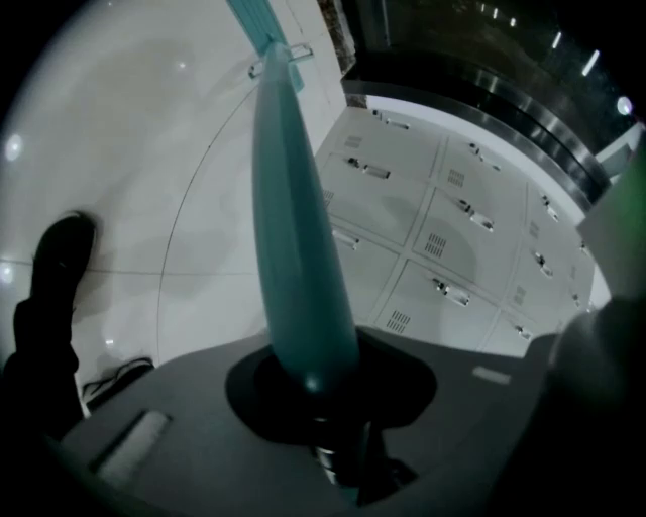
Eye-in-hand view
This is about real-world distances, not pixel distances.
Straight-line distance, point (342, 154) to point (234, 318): 33 in.
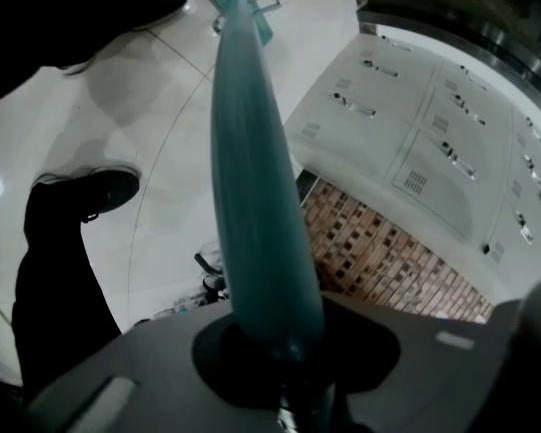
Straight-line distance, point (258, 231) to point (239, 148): 2 in.
